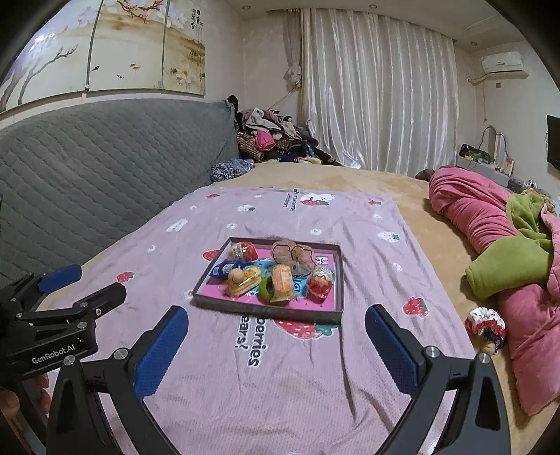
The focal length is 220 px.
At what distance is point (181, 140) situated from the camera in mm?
1049

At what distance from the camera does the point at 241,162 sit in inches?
60.56

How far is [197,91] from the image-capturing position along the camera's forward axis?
1378 mm

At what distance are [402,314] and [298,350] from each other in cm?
22.2

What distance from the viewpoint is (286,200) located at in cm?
89.0

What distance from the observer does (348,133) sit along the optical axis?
2.232 meters

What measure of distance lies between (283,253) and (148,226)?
0.564 m

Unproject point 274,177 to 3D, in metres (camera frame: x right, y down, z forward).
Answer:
(-0.023, -0.415, 1.284)

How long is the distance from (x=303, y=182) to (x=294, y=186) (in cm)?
10.2

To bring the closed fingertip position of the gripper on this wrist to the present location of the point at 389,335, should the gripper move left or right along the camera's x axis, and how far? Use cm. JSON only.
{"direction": "right", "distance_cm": 5.0}

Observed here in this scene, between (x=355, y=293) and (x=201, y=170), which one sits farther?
(x=201, y=170)

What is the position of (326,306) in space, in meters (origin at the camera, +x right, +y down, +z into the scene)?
(0.096, 0.123, 0.412)

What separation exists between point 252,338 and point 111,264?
49.4 centimetres

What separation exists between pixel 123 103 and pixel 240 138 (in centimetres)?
125.9

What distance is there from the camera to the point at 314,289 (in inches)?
16.57

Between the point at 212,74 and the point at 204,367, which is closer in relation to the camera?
the point at 204,367

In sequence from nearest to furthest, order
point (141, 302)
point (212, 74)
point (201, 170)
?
point (141, 302)
point (201, 170)
point (212, 74)

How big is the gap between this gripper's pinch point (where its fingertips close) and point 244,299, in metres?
0.328

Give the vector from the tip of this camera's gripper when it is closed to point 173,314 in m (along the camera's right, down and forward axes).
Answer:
(-0.055, -0.001, -0.033)

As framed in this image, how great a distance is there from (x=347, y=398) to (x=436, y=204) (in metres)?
0.889

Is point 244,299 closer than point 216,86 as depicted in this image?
Yes

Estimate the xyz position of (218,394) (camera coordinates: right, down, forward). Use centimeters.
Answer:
(-8.6, 22.0, 25.0)

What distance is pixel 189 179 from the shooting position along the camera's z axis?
3.729 feet

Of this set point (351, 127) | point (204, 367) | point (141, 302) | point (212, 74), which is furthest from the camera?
point (351, 127)

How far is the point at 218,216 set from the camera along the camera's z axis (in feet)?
2.528

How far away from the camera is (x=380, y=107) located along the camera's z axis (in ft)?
6.624

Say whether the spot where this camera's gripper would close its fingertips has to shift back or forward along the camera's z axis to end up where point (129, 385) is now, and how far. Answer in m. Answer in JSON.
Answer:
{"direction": "back", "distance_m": 0.082}
